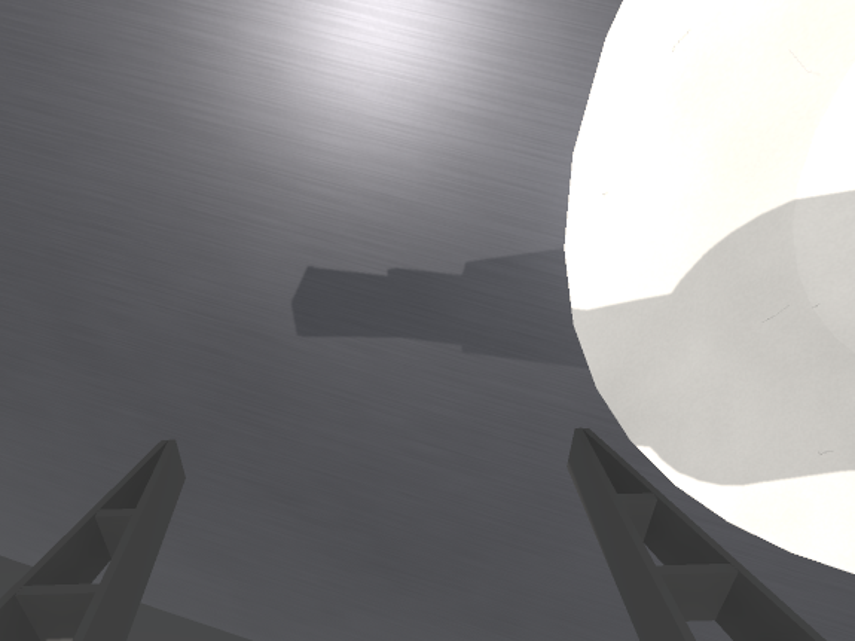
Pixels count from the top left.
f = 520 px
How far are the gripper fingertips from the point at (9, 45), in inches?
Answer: 5.4 inches.
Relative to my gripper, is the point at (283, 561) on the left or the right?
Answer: I'm going with left.
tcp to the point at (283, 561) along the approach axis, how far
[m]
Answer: Approx. 0.071 meters.
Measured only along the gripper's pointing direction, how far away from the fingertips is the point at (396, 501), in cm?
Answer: Around 5.2 centimeters to go.
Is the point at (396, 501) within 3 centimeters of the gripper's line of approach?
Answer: No.
